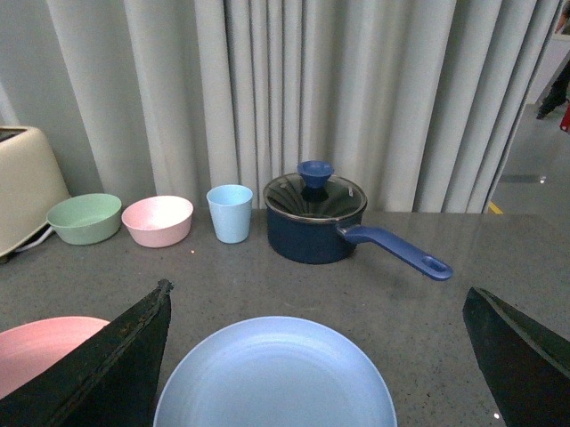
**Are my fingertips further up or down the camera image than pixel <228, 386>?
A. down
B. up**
B

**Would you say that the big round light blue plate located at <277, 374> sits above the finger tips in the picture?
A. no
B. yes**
A

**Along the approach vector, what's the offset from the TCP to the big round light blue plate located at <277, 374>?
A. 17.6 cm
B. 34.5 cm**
A

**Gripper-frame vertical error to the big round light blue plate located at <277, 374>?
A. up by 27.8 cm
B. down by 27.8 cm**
B

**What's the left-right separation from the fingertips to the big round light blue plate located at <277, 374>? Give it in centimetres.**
Left by 1.8 cm

